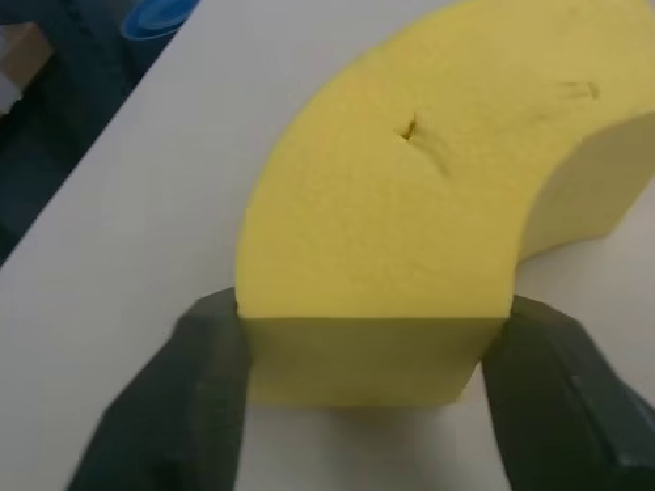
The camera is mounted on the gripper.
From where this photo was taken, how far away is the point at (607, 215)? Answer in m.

0.125 m

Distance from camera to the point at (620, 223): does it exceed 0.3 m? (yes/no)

no

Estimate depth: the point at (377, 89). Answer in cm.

9.9 cm

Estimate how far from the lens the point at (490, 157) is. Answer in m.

0.090 m

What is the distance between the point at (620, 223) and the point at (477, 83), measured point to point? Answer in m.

0.062 m

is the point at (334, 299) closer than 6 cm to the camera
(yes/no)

no

